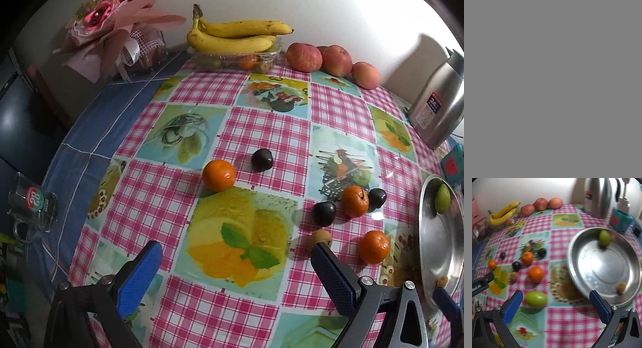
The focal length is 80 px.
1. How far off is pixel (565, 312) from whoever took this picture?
15.6 cm
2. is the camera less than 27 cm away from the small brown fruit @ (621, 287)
yes
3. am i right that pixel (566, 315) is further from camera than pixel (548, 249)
no
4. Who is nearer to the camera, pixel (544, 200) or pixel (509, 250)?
pixel (509, 250)
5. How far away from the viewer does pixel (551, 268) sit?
21.1 cm
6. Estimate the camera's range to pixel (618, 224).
21.9 cm
